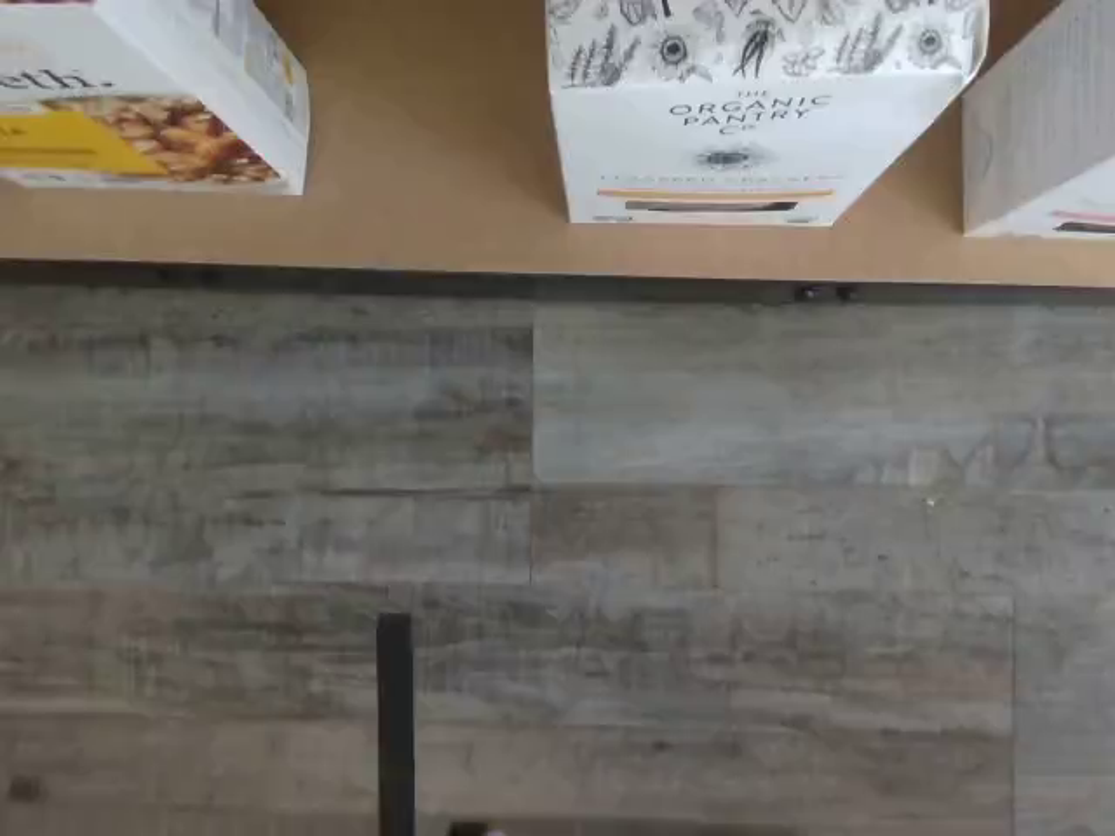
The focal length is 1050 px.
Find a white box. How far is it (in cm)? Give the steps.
Position in the image: (723, 107)
Opposite edges: (553, 114), (941, 114)
Size in the image = 941 - 553 = 388 px
Real size: about 12.1 cm
Depth = focal length * real size / size in the image = 1050 * 12.1 / 388 = 32.7 cm
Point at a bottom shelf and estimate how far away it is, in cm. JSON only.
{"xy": [434, 218], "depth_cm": 48.3}
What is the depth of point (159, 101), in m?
0.36
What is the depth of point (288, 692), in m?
0.55
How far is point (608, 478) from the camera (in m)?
0.55
